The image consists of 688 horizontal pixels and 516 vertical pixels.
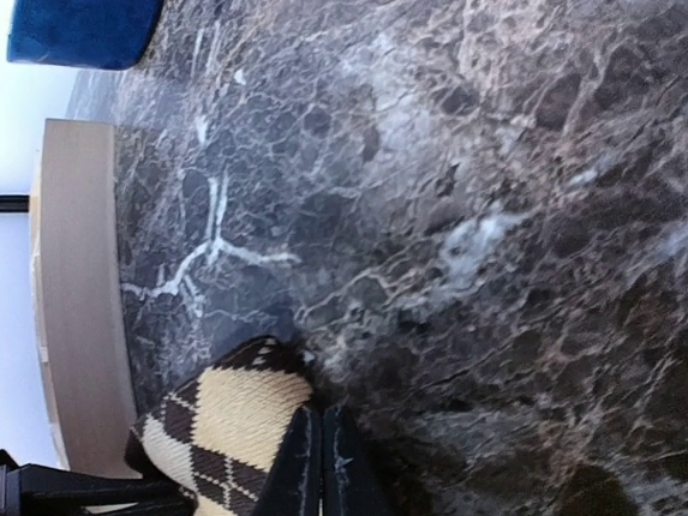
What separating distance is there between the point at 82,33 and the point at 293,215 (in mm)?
184

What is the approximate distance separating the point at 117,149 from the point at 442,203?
0.250m

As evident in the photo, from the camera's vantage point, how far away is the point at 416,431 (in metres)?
0.083

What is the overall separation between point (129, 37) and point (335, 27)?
6.66 inches

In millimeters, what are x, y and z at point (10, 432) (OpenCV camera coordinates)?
(-622, 330, 544)

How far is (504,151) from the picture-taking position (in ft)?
0.226

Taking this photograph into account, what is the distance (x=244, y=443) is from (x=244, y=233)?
2.55 inches

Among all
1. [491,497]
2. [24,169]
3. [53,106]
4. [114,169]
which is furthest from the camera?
[24,169]

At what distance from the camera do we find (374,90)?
0.090 metres

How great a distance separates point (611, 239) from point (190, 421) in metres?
0.122

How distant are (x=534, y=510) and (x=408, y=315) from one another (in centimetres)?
4.8

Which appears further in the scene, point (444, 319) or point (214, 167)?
point (214, 167)

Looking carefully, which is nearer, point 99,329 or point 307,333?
point 307,333

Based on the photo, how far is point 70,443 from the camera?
0.193 metres

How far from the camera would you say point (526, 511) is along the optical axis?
0.064m

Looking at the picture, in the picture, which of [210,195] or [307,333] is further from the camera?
[210,195]

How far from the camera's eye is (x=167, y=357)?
0.594 feet

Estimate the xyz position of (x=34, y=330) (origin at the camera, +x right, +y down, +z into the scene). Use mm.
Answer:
(-614, 144, 648)

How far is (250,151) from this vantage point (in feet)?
0.413

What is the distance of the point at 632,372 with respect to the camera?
0.053 metres

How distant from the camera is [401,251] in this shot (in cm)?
8.6

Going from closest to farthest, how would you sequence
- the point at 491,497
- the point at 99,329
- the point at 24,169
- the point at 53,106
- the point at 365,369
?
the point at 491,497 < the point at 365,369 < the point at 99,329 < the point at 53,106 < the point at 24,169

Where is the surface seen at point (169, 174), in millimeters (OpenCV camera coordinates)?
(-79, -39, 174)
